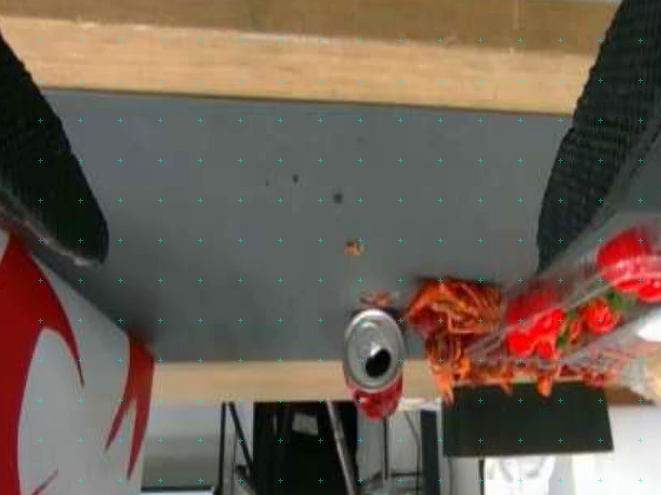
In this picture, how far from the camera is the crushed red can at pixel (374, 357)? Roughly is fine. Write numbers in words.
Forty-six centimetres.
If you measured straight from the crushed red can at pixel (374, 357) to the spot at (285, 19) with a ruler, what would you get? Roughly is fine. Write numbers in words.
Thirty centimetres.
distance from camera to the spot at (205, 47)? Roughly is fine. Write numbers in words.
Twenty centimetres.
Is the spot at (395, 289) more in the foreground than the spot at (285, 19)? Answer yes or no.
No.
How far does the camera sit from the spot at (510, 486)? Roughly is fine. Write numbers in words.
Seventy-six centimetres.
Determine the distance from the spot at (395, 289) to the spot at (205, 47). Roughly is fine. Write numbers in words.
Twenty-five centimetres.
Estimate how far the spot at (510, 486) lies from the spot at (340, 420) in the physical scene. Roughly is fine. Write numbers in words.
One hundred ninety-three centimetres.
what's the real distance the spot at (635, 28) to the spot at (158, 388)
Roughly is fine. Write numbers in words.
Seventy-one centimetres.
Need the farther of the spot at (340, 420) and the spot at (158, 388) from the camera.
The spot at (340, 420).
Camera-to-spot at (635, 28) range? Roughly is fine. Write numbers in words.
Eight centimetres.
